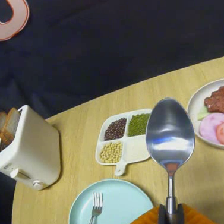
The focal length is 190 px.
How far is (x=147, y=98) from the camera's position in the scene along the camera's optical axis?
552mm

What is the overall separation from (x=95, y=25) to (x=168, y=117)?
0.54 meters

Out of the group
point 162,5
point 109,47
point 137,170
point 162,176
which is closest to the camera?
point 162,176

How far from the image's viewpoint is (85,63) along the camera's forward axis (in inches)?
27.88

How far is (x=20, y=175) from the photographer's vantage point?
1.329 ft

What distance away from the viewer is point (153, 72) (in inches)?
27.83

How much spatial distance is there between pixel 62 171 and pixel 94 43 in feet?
1.54

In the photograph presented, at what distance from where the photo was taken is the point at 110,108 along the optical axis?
605 mm

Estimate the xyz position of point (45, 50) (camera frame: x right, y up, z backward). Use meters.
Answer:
(-0.262, 0.255, -0.665)

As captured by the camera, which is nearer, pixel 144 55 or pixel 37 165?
pixel 37 165

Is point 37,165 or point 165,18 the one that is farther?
point 165,18

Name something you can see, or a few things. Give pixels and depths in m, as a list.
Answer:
- white toaster [30,151]: 0.429 m
- metal spoon [170,136]: 0.142 m
- light blue plate [122,202]: 0.346 m
- fork [95,213]: 0.353 m

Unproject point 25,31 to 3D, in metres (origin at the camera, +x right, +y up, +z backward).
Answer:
(-0.335, 0.324, -0.592)

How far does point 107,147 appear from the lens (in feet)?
1.54

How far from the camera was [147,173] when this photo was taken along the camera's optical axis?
37.4 cm

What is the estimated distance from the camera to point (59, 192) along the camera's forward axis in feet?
1.49

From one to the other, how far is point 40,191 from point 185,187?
402 mm

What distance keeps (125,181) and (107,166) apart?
0.223 feet
